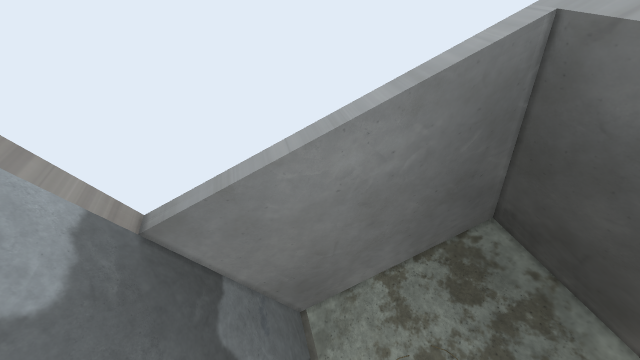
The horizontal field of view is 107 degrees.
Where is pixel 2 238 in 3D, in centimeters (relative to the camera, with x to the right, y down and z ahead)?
(-98.7, 18.2, 74.3)

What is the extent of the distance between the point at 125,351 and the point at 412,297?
2.143m

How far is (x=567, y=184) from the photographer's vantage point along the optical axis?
4.716 feet

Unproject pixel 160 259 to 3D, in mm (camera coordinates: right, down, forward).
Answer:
(-830, 414, 1244)

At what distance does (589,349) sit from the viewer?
5.467 feet

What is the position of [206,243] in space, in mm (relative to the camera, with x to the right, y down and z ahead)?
(-659, 369, 1388)

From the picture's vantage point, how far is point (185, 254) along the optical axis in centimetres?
139.7

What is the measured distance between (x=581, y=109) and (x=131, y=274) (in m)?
2.249

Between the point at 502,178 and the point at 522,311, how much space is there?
1073 mm

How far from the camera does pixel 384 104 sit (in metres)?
1.119

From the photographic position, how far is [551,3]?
109.1 cm

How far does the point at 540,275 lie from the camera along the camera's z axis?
2003 millimetres

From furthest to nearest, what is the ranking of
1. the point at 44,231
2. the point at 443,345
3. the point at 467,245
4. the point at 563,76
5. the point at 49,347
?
the point at 467,245, the point at 443,345, the point at 563,76, the point at 44,231, the point at 49,347

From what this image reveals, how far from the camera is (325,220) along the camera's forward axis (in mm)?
1589

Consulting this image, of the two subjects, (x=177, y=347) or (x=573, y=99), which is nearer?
(x=177, y=347)

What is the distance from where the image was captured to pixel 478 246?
230.2 centimetres

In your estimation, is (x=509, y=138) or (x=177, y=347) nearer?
(x=177, y=347)

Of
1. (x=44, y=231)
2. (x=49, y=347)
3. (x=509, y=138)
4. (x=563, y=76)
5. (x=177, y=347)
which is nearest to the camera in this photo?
(x=49, y=347)

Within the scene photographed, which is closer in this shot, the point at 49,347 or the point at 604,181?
the point at 49,347

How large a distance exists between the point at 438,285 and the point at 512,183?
1097mm

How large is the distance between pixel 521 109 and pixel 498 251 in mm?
1409

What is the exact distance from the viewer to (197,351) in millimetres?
1182

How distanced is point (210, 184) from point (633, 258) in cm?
228.2
